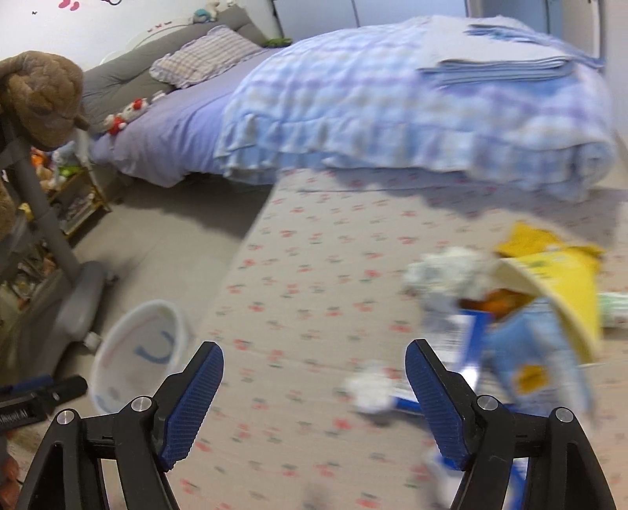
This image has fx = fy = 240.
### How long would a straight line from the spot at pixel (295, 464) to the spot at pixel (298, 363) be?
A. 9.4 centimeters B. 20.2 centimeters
A. 9.4 centimeters

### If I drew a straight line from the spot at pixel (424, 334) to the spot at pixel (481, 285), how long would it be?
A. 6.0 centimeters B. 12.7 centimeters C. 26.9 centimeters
A. 6.0 centimeters

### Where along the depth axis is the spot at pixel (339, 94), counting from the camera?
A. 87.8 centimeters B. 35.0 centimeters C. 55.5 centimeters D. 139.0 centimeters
B. 35.0 centimeters

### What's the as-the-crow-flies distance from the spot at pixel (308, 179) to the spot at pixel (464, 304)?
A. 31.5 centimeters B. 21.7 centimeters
A. 31.5 centimeters

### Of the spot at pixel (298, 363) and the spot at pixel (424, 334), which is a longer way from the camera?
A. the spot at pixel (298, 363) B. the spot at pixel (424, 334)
A. the spot at pixel (298, 363)

